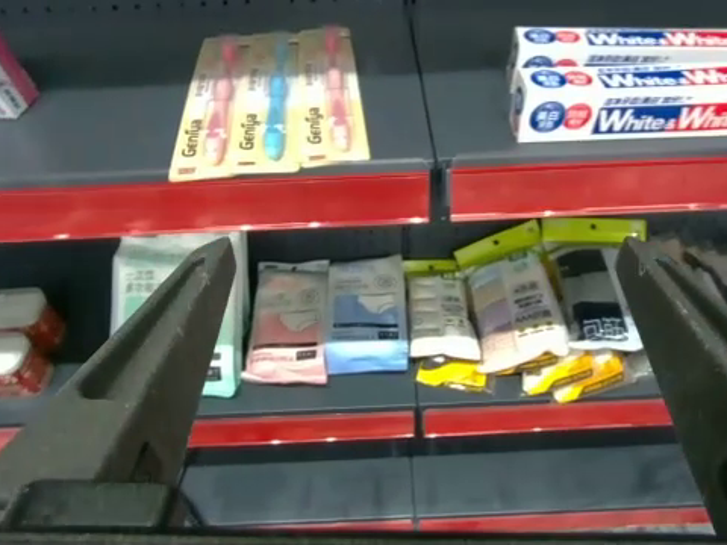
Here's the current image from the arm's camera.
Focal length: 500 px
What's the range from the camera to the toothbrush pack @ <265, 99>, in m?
0.430 m
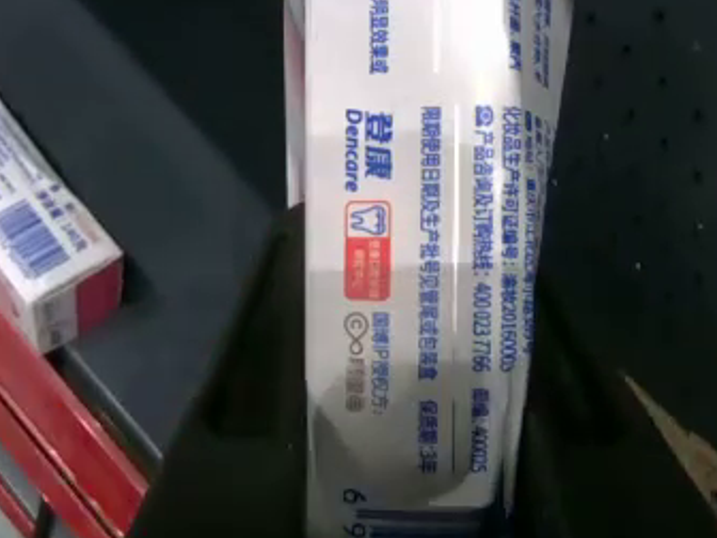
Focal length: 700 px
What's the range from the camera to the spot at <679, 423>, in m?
0.413 m
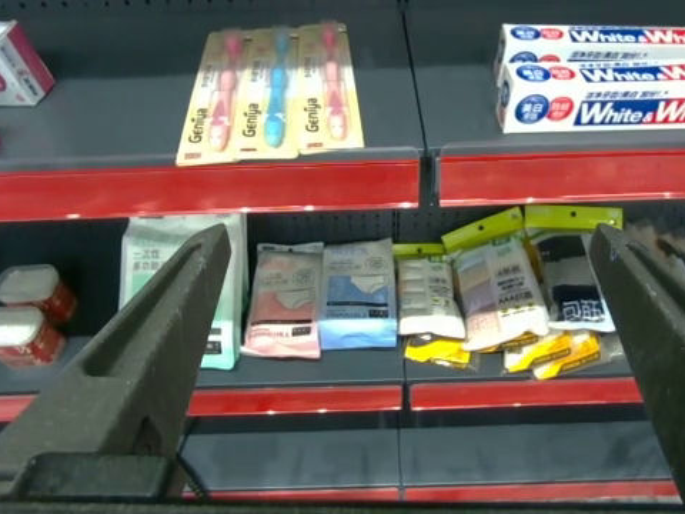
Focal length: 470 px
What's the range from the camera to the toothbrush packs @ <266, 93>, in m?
0.429 m
